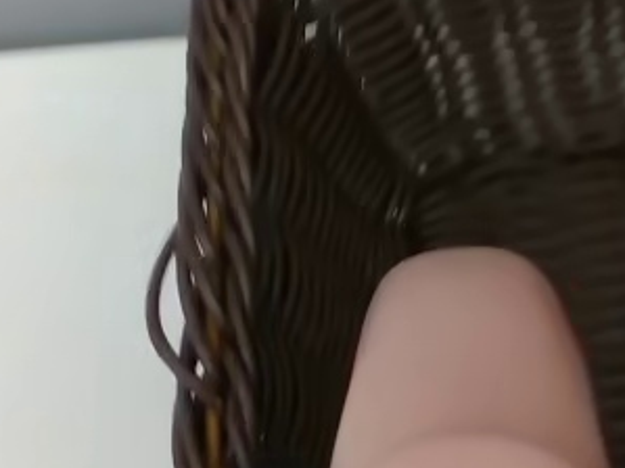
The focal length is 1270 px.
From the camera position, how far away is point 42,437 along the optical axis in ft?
1.094

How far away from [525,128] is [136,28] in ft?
0.485

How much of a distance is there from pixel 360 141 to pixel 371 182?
11 mm

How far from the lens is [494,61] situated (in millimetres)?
321

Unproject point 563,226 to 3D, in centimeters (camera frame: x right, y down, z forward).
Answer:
(6.5, -0.2, 32.7)

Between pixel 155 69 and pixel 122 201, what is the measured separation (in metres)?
0.041

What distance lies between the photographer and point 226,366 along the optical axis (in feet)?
0.854

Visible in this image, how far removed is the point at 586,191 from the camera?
0.330 m

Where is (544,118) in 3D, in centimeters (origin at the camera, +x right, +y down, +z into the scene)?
(6.1, -3.1, 33.1)

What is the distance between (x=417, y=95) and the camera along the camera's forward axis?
1.078ft

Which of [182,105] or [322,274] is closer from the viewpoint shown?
[322,274]

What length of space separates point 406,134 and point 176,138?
67mm

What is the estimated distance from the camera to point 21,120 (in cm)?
37.2

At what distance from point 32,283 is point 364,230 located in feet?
0.303

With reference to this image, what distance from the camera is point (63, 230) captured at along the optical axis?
355 mm

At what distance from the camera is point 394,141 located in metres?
0.336

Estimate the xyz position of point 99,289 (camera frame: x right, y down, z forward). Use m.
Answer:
(-0.056, 0.015, 0.347)

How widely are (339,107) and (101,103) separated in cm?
8.3

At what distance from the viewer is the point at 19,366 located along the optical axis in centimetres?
34.2
